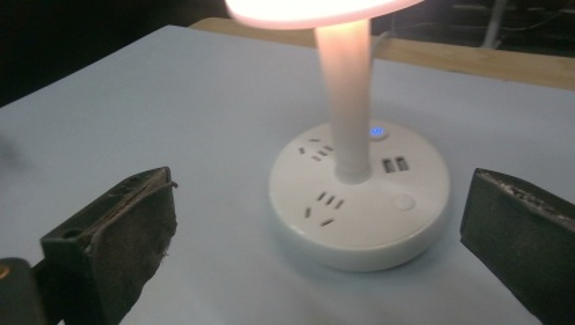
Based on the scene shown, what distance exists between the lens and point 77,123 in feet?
1.23

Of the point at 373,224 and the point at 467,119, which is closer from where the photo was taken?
the point at 373,224

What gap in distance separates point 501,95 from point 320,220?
0.22m

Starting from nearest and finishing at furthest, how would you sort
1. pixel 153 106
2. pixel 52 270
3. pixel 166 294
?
pixel 52 270 → pixel 166 294 → pixel 153 106

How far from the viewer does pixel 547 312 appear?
6.4 cm

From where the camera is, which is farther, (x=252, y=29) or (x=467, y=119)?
(x=252, y=29)

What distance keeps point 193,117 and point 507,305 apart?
313 mm

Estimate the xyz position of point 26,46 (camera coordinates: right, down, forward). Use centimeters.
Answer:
(-44.5, -19.7, 50.0)

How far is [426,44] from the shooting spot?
0.39 m

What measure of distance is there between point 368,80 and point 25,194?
13.51 inches

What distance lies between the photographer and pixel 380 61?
0.34 metres

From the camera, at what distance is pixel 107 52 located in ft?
1.95

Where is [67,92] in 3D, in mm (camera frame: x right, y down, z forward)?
(-340, -107, 452)

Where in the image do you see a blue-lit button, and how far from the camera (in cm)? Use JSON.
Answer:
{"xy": [376, 133], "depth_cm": 21.3}

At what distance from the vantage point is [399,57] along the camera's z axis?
371 mm

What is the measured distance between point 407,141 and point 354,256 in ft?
0.30

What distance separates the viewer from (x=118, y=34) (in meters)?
0.60

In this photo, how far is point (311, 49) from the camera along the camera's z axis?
40.0 centimetres
